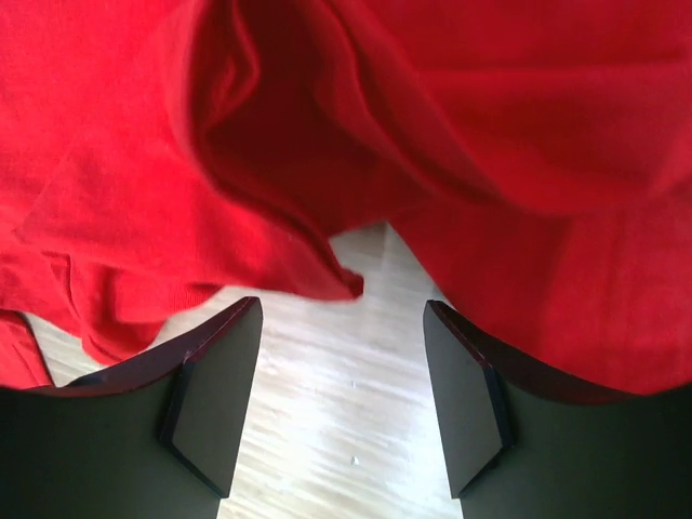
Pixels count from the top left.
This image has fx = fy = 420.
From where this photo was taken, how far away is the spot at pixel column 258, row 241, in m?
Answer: 0.146
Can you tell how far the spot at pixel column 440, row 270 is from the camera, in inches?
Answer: 5.9
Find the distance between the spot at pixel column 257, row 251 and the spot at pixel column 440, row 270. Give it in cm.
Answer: 6.5
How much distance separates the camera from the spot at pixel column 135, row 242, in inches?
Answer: 5.8
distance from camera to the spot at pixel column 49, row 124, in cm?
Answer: 16.9
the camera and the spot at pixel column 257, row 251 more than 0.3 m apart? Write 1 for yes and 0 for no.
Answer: 0
